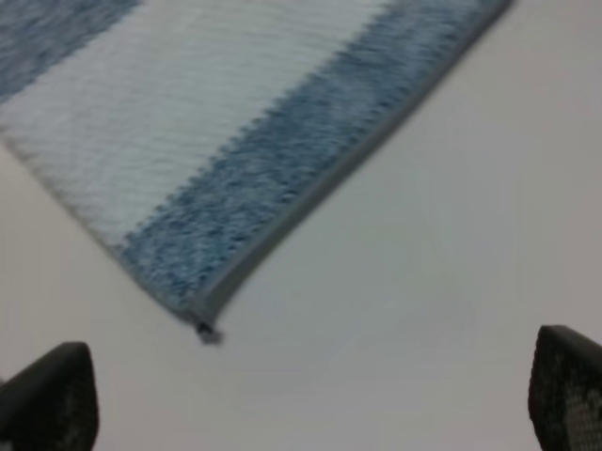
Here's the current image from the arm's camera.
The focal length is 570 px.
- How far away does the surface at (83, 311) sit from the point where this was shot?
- It's roughly 312mm from the lens.
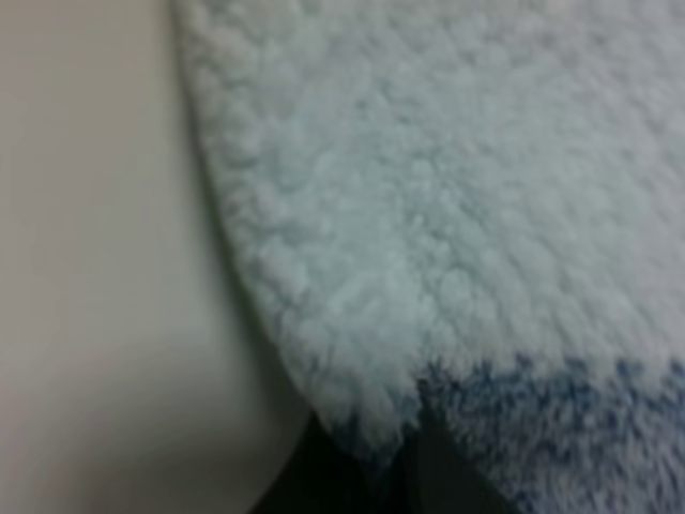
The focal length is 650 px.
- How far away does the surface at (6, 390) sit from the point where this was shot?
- It's roughly 113mm from the lens.
